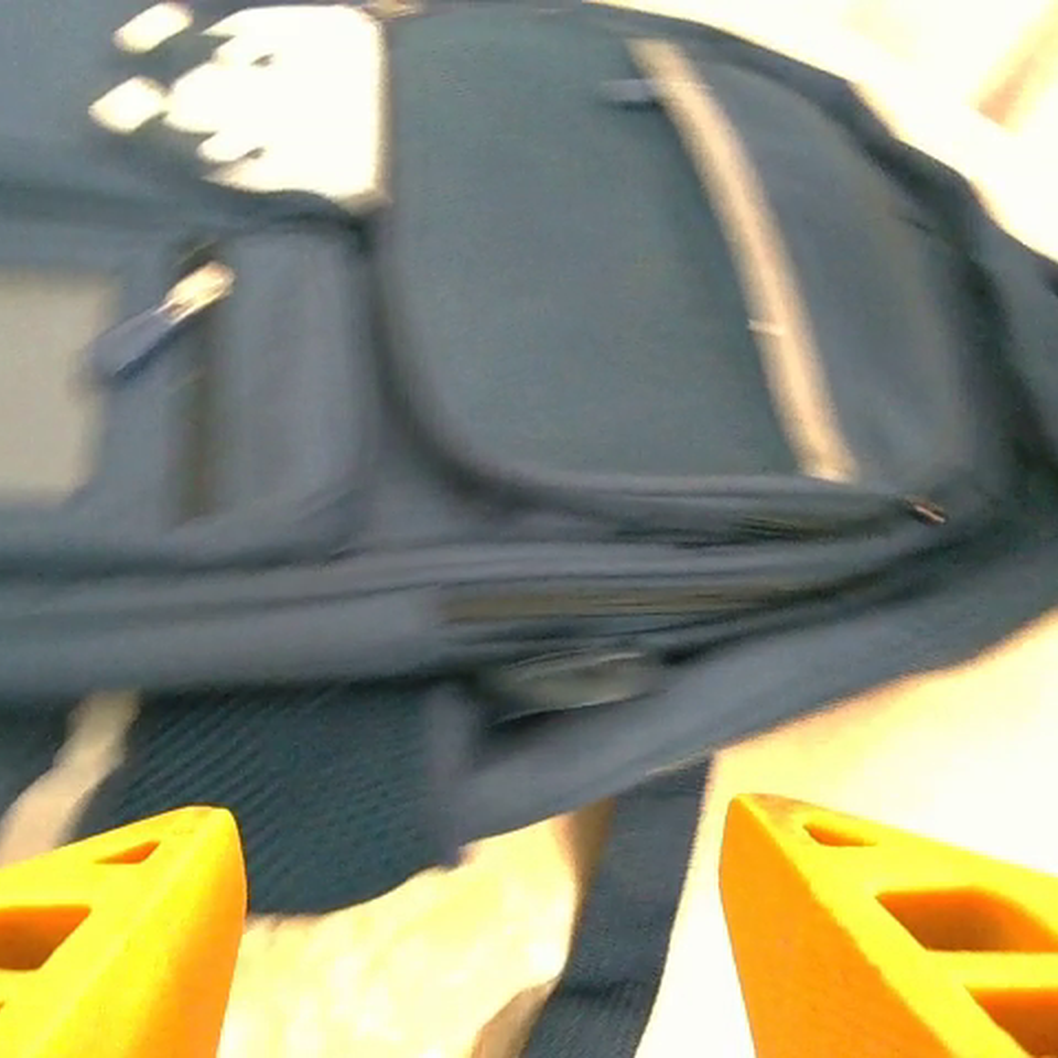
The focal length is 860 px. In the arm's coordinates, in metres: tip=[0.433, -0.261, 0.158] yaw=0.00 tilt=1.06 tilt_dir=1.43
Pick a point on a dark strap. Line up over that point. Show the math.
Dark strap: pixel (635, 913)
Where the gripper would land: (334, 974)
Error right in the picture ≈ 0.078 m
Error up in the picture ≈ 0.017 m
Picture right, in the arm's axes = (cos(yaw), sin(yaw)) = (cos(0.00), sin(0.00)) = (1.000, 0.000)
Picture up, in the arm's axes = (-sin(yaw), cos(yaw)) = (0.000, 1.000)
Move = error right × picture right + error up × picture up = 0.078 × (1.000, 0.000) + 0.017 × (0.000, 1.000) = (0.078, 0.017) m
New position = tip + move = (0.433, -0.261) + (0.078, 0.017) = (0.511, -0.244) m
Distance to move = √(0.078² + 0.017²) = 0.080 m
Lined up before moving (within 0.02 m)? 0.080 ≥ 0.02, so no
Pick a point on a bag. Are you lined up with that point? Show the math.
Bag: pixel (433, 375)
Where the gripper would land: (334, 974)
Error right in the picture ≈ 0.006 m
Error up in the picture ≈ 0.133 m
Picture right, in the arm's axes = (cos(yaw), sin(yaw)) = (cos(0.00), sin(0.00)) = (1.000, 0.000)
Picture up, in the arm's axes = (-sin(yaw), cos(yaw)) = (0.000, 1.000)
Move = error right × picture right + error up × picture up = 0.006 × (1.000, 0.000) + 0.133 × (0.000, 1.000) = (0.006, 0.133) m
New position = tip + move = (0.433, -0.261) + (0.006, 0.133) = (0.439, -0.128) m
Distance to move = √(0.006² + 0.133²) = 0.133 m
Lined up (within 0.02 m)? 0.133 ≥ 0.02, so no
